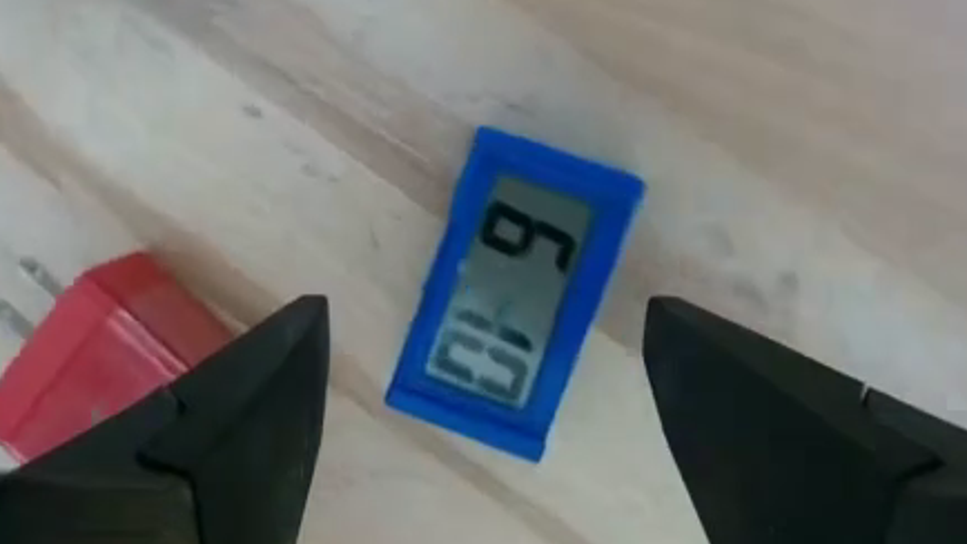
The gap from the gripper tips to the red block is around 3.1 in.
